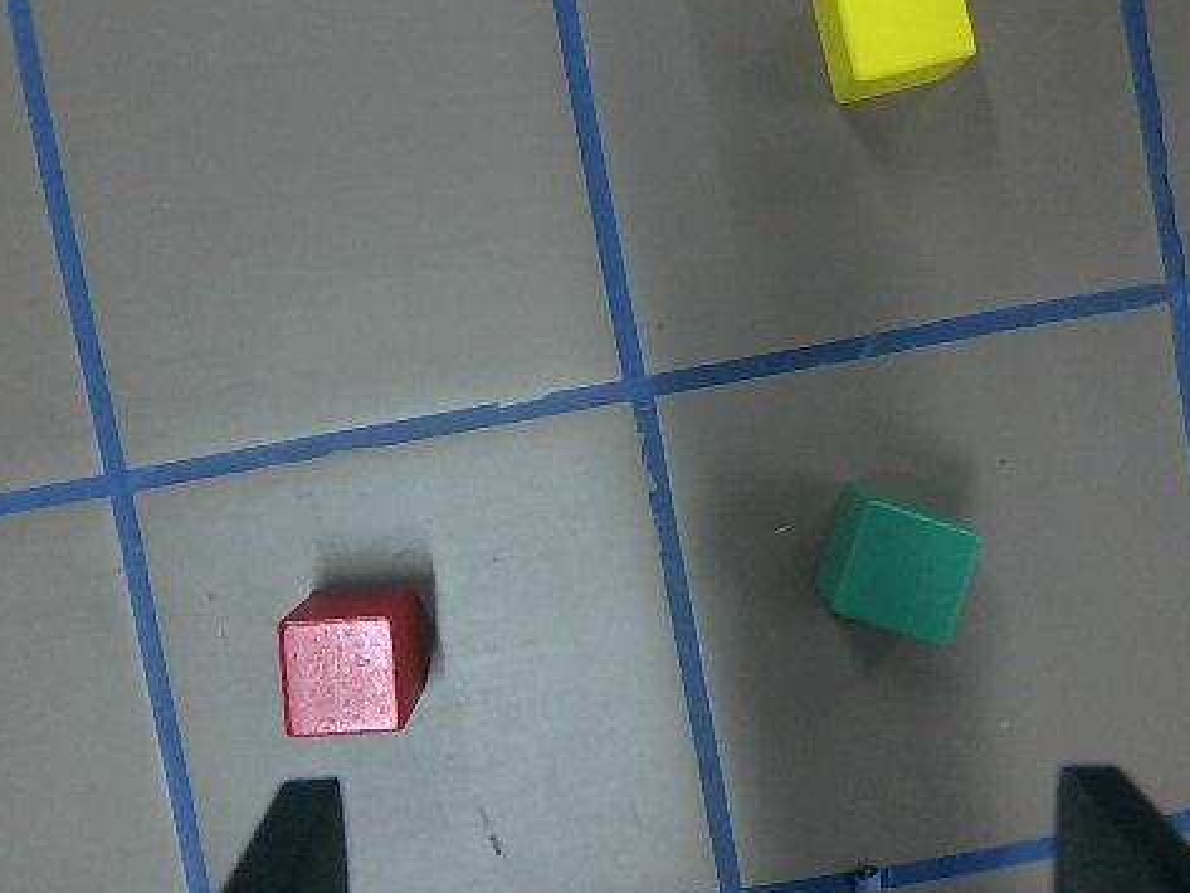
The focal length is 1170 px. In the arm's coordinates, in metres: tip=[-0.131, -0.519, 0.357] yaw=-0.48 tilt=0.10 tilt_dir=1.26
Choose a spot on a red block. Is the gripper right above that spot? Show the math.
Red block: pixel (350, 645)
Where the gripper would land: (649, 491)
Gap right in the image ≈ -0.125 m
Gap up in the image ≈ -0.055 m
Image right, in the arm's axes = (cos(yaw), sin(yaw)) = (cos(-0.48), sin(-0.48)) = (0.887, -0.462)
Image up, in the arm's axes = (-sin(yaw), cos(yaw)) = (0.462, 0.887)
Move = gap right × image right + gap up × image up = -0.125 × (0.887, -0.462) + (-0.055) × (0.462, 0.887) = (-0.136, 0.009) m
Goal = tip + move = (-0.131, -0.519) + (-0.136, 0.009) = (-0.267, -0.510) m
Distance to move = √((-0.136)² + 0.009²) = 0.136 m
Lined up (within 0.02 m)? 0.136 ≥ 0.02, so no
